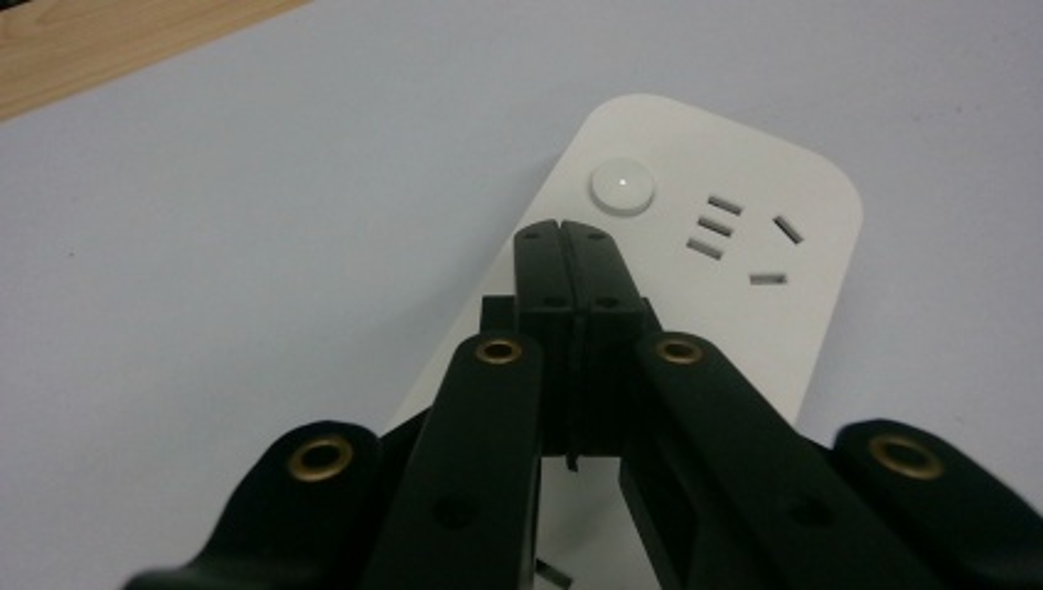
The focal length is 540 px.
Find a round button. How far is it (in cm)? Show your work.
Location: (621, 185)
Endpoints: (591, 186), (653, 186)
Apparent span = 653 − 591 = 62 px
Real span ≈ 1.4 cm
Distance from the camera = focal length × real span ÷ apparent span = 540 × 1.4 ÷ 62 = 12.2 cm
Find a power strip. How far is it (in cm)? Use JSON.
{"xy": [749, 283], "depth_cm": 11.3}
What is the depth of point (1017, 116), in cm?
16.8
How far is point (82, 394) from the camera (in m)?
0.14
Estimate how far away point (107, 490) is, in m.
0.13
